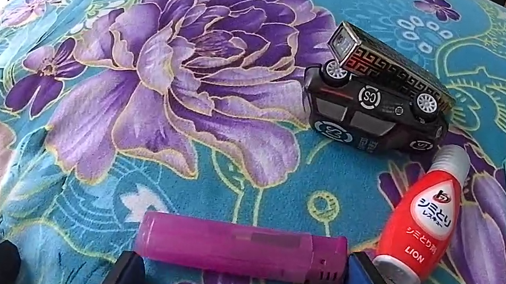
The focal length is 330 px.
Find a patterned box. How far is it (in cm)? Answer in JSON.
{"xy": [389, 66], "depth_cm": 13.0}
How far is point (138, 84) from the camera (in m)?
0.182
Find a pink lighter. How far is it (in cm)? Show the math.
Location: (243, 248)
Edges: (238, 276), (245, 225)
Apparent size = sqrt((245 - 238)^2 + (276 - 225)^2) = 51 px
True size: about 1.9 cm
Distance from the camera = focal length * true size / apparent size = 330 * 1.9 / 51 = 12.3 cm
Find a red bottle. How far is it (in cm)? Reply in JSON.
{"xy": [423, 214], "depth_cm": 11.1}
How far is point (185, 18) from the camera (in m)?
0.220
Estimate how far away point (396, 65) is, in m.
0.129
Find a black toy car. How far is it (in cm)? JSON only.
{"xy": [376, 114], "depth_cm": 13.1}
